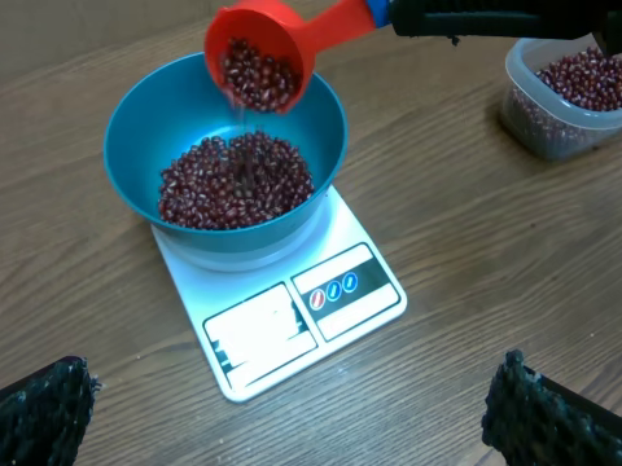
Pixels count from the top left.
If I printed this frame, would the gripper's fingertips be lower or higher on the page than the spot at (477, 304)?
Lower.

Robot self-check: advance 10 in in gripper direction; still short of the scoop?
No.

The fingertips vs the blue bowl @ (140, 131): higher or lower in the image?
Lower.

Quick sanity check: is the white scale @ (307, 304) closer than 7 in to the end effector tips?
No.

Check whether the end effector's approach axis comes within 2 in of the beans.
No.

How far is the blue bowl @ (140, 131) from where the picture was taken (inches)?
Approximately 13 in.

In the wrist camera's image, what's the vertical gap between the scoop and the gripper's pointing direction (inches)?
Up by 2 in.

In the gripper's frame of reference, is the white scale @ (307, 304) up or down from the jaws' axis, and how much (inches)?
Down by 4 in.

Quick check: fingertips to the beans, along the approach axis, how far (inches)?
Approximately 9 in.

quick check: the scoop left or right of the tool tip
Left.

